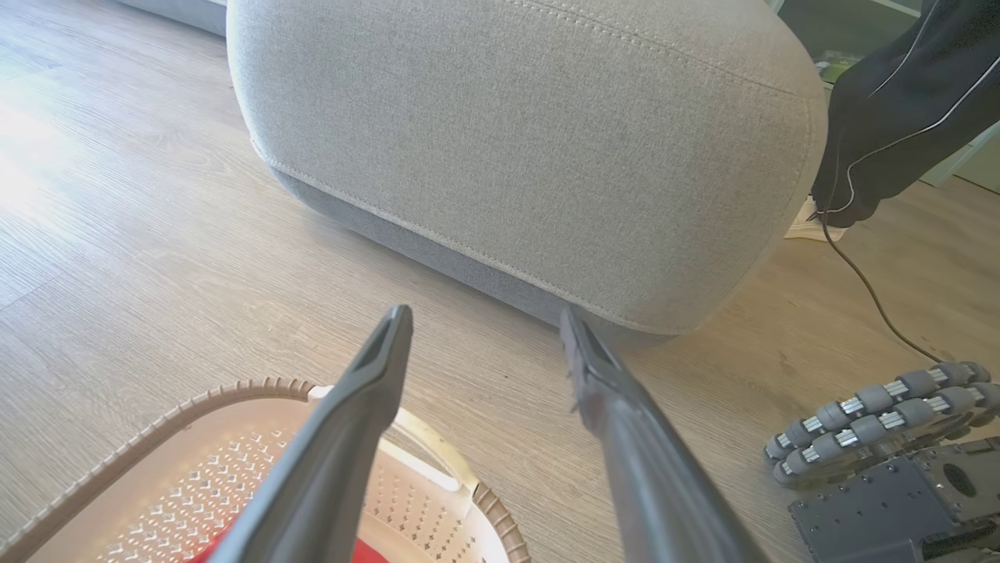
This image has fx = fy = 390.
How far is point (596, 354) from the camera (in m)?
0.088
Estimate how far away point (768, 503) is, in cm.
39.4
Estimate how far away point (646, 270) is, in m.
0.331
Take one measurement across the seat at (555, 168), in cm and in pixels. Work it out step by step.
Physical span ~ 53.8 cm
Endpoints: (271, 168), (816, 168)
Span in the image = 816 - 271 = 545 px
